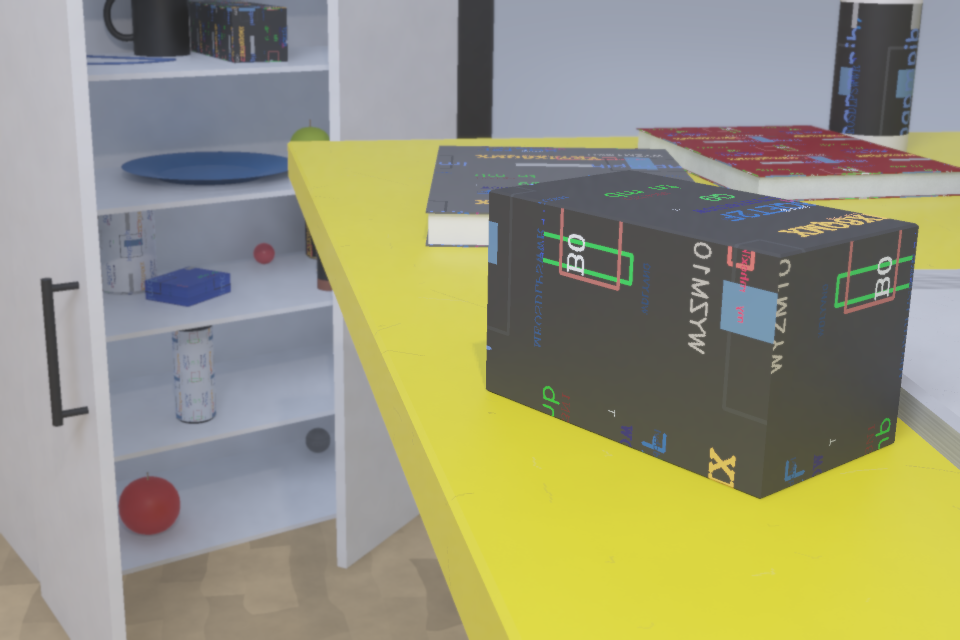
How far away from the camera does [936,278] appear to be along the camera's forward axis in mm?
589

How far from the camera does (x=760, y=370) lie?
0.360m

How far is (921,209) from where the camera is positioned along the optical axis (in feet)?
2.591

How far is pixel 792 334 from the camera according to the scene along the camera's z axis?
1.182ft

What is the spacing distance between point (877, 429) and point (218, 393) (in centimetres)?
150.8

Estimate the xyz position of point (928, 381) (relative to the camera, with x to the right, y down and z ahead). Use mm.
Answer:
(162, 22, 464)

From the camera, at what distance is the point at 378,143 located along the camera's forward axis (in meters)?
1.016

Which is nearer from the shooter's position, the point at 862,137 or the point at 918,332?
the point at 918,332

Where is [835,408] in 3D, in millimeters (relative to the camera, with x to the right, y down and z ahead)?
(106, 26, 384)

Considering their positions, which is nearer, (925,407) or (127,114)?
(925,407)

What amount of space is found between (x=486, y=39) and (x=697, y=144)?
202.2 centimetres

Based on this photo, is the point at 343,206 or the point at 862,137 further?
the point at 862,137

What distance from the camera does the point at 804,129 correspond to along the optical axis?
100.9cm

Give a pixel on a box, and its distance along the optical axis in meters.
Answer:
(701, 322), 0.374 meters

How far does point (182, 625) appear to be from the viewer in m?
1.523

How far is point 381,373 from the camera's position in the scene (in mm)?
505

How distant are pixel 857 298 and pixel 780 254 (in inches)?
1.69

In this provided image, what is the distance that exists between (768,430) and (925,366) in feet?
0.478
